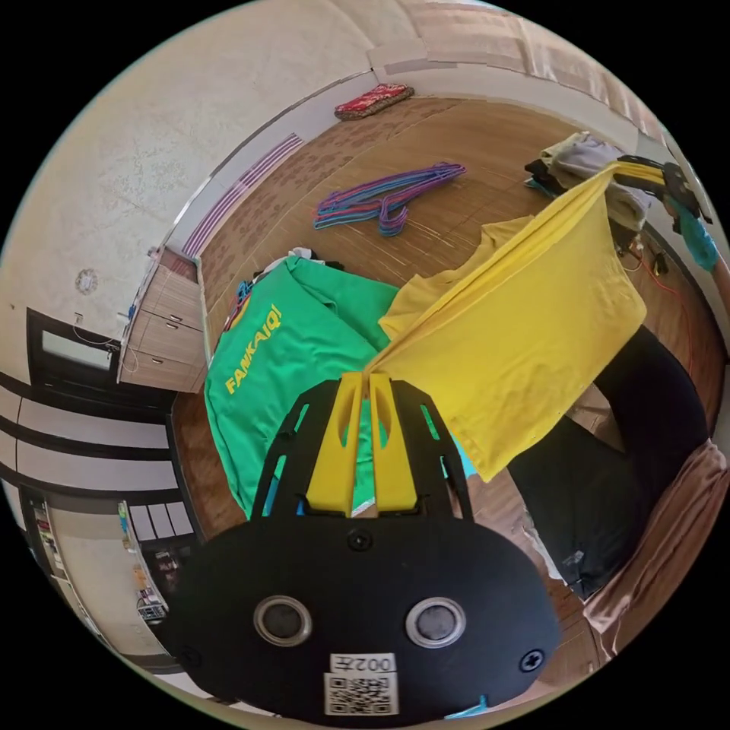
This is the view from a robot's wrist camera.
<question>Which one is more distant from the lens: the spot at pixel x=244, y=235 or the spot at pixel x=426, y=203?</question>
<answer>The spot at pixel x=244, y=235.</answer>
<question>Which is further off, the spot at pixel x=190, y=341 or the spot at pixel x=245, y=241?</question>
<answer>The spot at pixel x=190, y=341.</answer>
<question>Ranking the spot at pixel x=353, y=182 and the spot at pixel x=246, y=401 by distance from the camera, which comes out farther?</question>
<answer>The spot at pixel x=353, y=182.</answer>
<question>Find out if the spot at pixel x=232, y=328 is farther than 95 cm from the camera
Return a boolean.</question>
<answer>False</answer>
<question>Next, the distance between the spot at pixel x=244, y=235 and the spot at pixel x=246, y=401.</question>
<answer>Around 97.5 cm.</answer>
